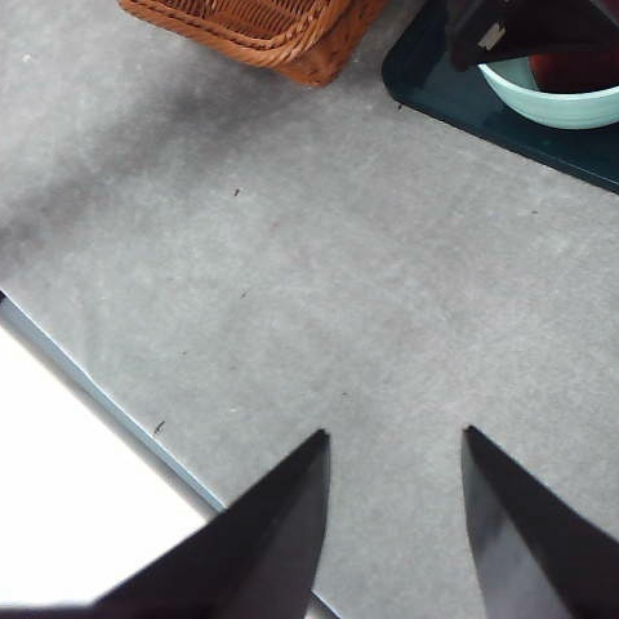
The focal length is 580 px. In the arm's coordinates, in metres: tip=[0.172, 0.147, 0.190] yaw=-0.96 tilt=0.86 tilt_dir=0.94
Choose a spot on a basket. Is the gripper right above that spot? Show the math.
Basket: pixel (303, 39)
Spot straight below the gripper: (521, 519)
Gap right in the picture ≈ -0.089 m
Gap up in the picture ≈ 0.254 m
Picture right, in the arm's axes = (cos(yaw), sin(yaw)) = (cos(-0.96), sin(-0.96)) = (0.574, -0.819)
Picture up, in the arm's axes = (-sin(yaw), cos(yaw)) = (0.819, 0.574)
Move = gap right × picture right + gap up × picture up = -0.089 × (0.574, -0.819) + 0.254 × (0.819, 0.574) = (0.157, 0.219) m
New position = tip + move = (0.172, 0.147) + (0.157, 0.219) = (0.329, 0.366) m
Distance to move = √(0.157² + 0.219²) = 0.269 m
Lined up (within 0.02 m)? 0.269 ≥ 0.02, so no
